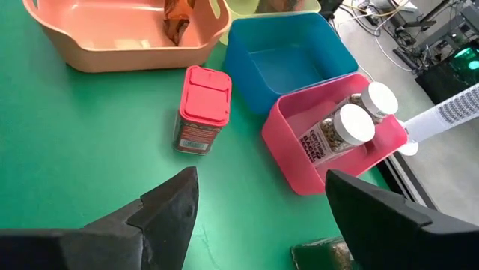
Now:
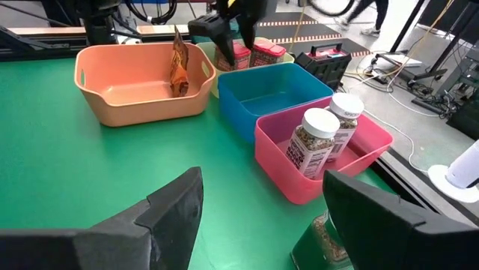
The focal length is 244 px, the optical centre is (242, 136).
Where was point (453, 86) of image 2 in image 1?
[435, 42]
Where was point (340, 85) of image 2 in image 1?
[332, 17]
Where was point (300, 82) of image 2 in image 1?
[320, 40]
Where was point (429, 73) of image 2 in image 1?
[419, 22]
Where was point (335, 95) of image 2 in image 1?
[371, 86]
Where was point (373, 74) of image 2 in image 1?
[367, 12]
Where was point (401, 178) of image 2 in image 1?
[397, 172]
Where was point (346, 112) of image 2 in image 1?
[379, 111]
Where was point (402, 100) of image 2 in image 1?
[385, 47]
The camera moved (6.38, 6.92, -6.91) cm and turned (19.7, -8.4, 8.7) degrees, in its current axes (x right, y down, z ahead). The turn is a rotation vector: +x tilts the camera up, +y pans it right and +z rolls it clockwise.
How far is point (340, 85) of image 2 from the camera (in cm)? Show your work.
Same point in image 1: (332, 17)
Lens distortion: small
Without the rotation = (332, 17) rotated by (-19.7, 8.4, -8.7) degrees = (350, 91)
Shift in x = 350 - 340 = 10 px
Pixels from centre = 350 - 242 = 108 px
Depth = (focal length * move right - pixels from centre * move ahead) / shift = (244 * 6.38 - 108 * (-6.91)) / 10 = (1556.72 - (-746.28)) / 10 = 2303 / 10 = 230.3 cm
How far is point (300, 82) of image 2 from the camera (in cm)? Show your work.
Same point in image 1: (320, 40)
Lens distortion: small
Without the rotation = (320, 40) rotated by (-19.7, 8.4, -8.7) degrees = (345, 113)
Shift in x = 345 - 300 = 45 px
Pixels from centre = 345 - 242 = 103 px
Depth = (focal length * move right - pixels from centre * move ahead) / shift = (244 * 6.38 - 103 * (-6.91)) / 45 = (1556.72 - (-711.73)) / 45 = 2268.45 / 45 = 50.4 cm
